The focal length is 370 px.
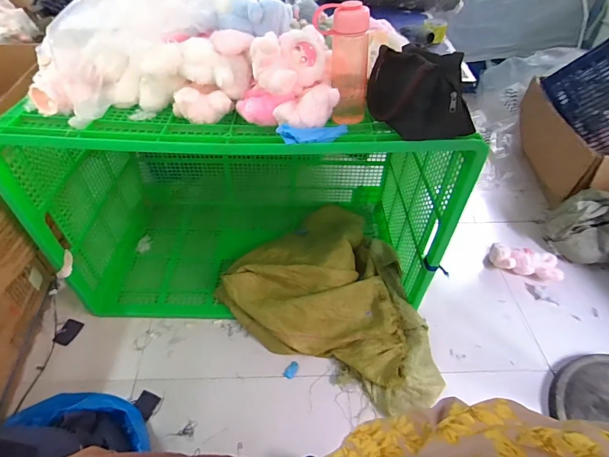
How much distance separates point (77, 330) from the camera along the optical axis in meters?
1.139

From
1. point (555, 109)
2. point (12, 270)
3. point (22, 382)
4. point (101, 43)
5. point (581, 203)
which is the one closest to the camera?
point (101, 43)

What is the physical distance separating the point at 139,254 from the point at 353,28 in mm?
1061

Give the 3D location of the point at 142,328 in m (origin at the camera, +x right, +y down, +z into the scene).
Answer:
(-0.520, 0.322, 1.160)

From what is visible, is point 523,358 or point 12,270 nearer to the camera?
point 12,270

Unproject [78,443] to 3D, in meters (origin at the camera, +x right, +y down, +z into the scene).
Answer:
(-0.509, 0.482, 0.807)

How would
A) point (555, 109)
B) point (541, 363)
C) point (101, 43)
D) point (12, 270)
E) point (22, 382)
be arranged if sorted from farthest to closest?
point (555, 109) > point (541, 363) > point (22, 382) > point (12, 270) > point (101, 43)

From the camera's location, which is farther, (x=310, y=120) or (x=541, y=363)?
(x=541, y=363)

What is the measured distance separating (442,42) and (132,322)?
151.5 centimetres

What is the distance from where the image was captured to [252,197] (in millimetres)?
1472

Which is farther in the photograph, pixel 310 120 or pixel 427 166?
pixel 427 166

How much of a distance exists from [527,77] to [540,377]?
166.5 cm

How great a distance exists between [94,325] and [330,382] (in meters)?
0.768

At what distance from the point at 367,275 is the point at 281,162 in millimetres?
564

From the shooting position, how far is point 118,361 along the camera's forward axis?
1088 mm

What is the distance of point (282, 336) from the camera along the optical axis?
108.9 cm

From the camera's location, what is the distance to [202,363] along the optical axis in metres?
1.114

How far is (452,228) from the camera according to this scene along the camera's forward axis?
35.89 inches

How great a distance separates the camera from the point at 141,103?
2.720 ft

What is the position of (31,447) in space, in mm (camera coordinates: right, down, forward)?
(-593, 474, 774)

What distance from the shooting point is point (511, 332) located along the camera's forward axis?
1219mm

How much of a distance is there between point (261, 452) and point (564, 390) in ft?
2.808

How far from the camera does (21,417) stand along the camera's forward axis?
915 mm
